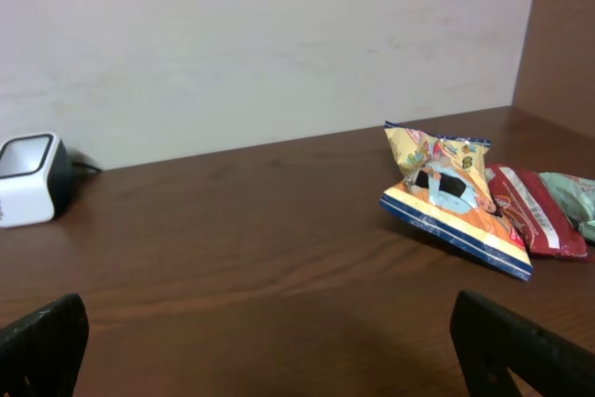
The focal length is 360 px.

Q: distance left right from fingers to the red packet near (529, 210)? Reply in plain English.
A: Something like 10.2 inches right.
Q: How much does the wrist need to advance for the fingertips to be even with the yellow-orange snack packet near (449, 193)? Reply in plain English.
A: About 9.2 inches, forward only.
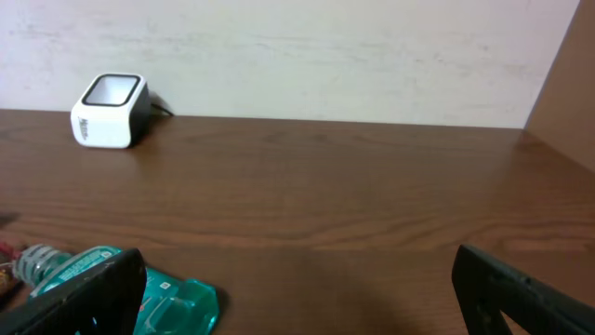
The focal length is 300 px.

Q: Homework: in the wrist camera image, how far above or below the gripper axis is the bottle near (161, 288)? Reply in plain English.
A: A correction of 4.3 inches down.
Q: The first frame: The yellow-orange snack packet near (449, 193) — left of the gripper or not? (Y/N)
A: N
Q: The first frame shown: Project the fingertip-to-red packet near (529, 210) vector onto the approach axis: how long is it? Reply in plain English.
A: Roughly 9.6 inches ahead of the tips.
